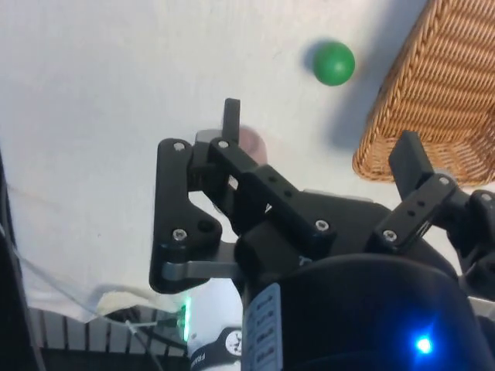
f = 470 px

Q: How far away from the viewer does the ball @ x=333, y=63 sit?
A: 47.6 cm.
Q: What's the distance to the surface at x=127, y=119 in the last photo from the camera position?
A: 56.3 cm.
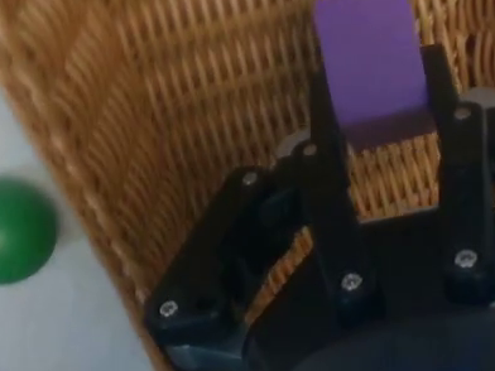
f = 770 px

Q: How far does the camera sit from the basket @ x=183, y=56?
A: 29.8 cm.
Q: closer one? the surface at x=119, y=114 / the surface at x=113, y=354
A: The surface at x=119, y=114.
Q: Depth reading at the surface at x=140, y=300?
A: 29.1 cm.
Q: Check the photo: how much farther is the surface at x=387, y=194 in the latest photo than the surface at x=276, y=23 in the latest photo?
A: 4.8 cm.
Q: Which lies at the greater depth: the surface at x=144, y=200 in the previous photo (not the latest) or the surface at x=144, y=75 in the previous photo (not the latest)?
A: The surface at x=144, y=200 in the previous photo (not the latest).
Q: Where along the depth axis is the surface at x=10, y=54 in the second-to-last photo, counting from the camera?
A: 49.8 cm.
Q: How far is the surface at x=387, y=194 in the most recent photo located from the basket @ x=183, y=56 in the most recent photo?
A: 11.1 cm.
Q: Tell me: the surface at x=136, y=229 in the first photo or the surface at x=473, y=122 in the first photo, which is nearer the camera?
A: The surface at x=473, y=122 in the first photo.
